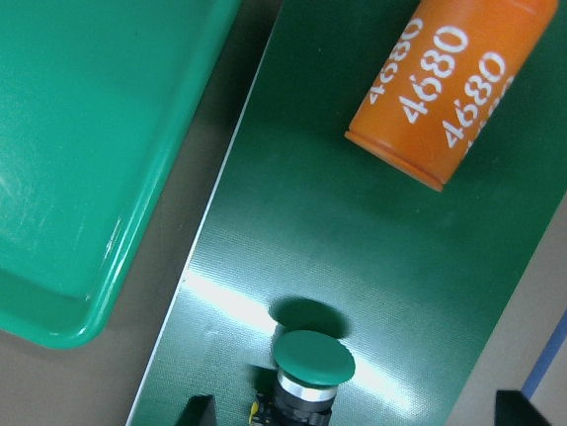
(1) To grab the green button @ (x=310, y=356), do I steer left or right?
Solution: left
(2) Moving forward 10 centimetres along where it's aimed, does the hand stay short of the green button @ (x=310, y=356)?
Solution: nope
